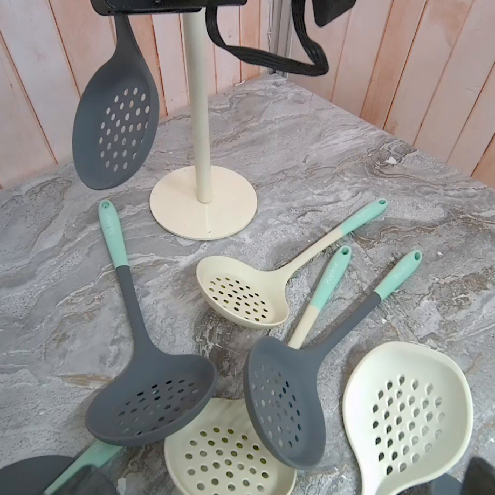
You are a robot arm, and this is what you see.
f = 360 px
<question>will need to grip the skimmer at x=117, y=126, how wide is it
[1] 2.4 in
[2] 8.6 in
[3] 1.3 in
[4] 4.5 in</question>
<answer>[1]</answer>
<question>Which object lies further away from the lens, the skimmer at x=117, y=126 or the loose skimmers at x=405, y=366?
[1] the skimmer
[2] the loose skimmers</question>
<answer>[2]</answer>
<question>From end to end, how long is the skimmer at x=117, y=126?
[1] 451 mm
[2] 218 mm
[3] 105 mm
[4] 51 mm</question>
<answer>[3]</answer>
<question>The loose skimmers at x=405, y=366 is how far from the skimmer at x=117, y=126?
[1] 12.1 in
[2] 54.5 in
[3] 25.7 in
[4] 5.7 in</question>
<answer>[1]</answer>
